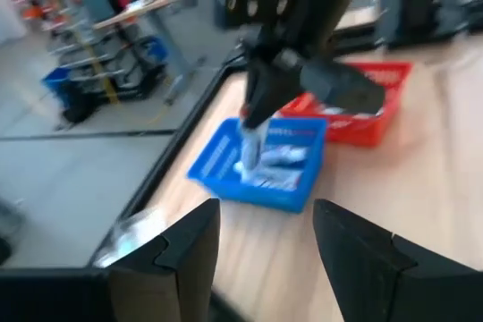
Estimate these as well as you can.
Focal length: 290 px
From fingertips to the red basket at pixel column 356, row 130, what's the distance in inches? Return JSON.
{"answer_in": 10.8}

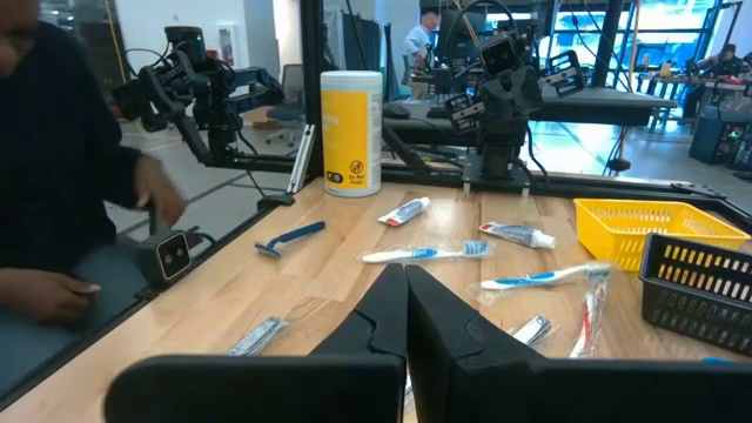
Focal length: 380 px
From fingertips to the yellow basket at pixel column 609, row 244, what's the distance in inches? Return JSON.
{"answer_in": 17.0}

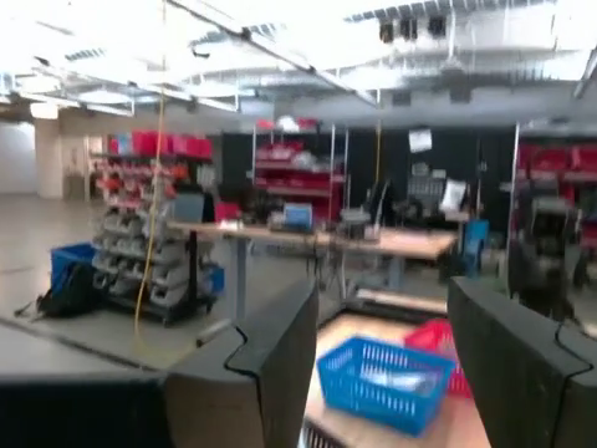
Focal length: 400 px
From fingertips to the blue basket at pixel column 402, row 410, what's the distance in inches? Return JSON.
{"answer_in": 15.2}

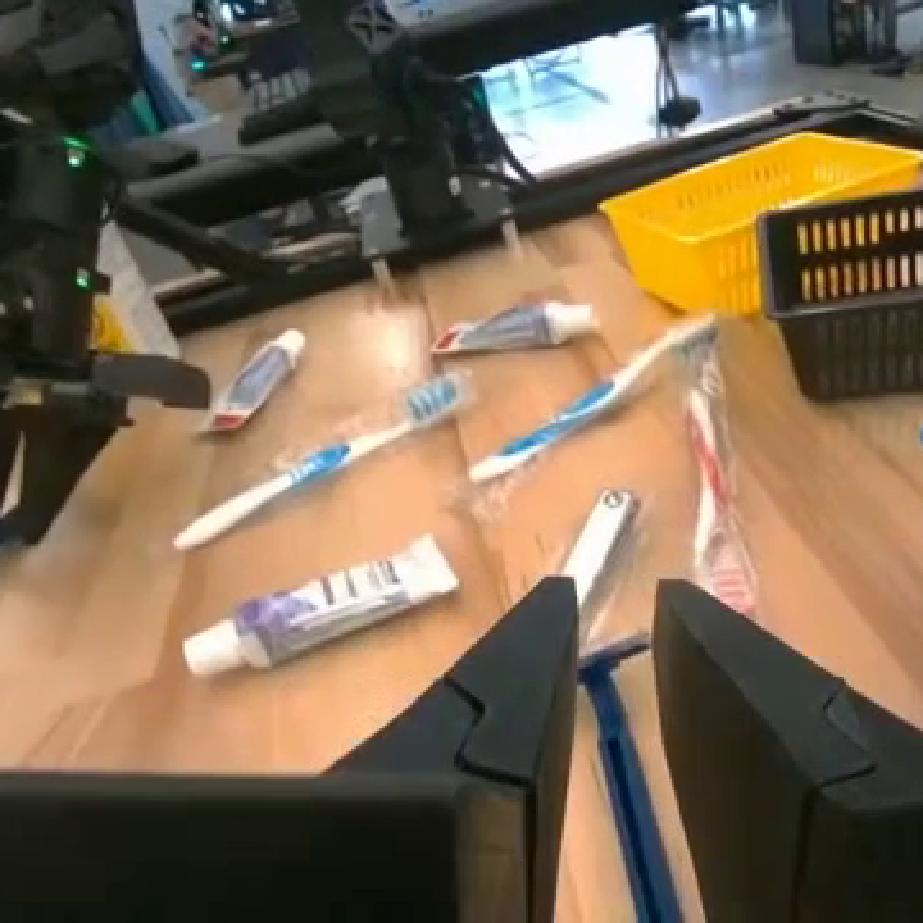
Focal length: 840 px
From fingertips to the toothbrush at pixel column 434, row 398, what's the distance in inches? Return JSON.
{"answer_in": 13.3}

